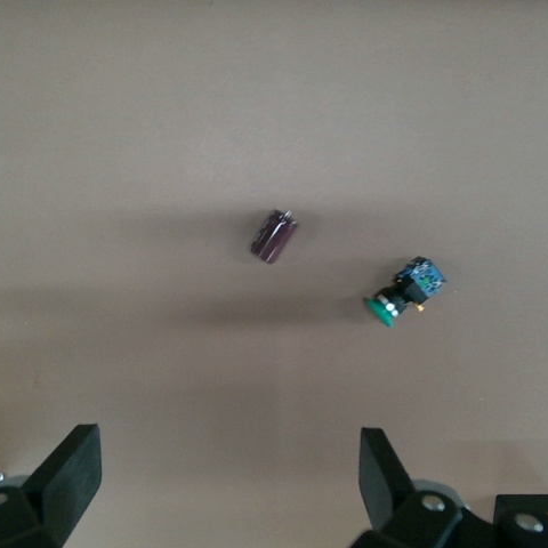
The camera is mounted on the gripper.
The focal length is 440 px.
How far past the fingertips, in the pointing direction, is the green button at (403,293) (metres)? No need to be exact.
0.31 metres.

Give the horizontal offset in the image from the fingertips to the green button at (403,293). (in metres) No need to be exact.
0.16 metres to the right.

